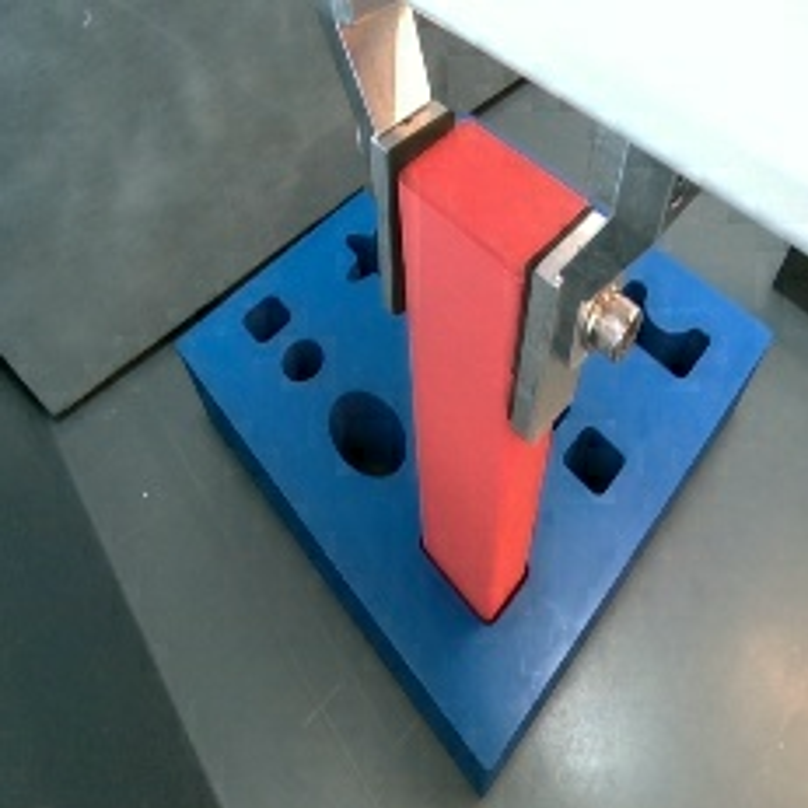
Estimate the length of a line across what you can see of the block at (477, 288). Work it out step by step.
True span: about 13.3 cm
Endpoints: (435, 563), (501, 141)
Span in pixels = sqrt((501 - 435)^2 + (563 - 141)^2) = 427 px
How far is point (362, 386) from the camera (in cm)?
28.1
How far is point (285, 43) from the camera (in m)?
0.381
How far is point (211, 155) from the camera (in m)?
0.368
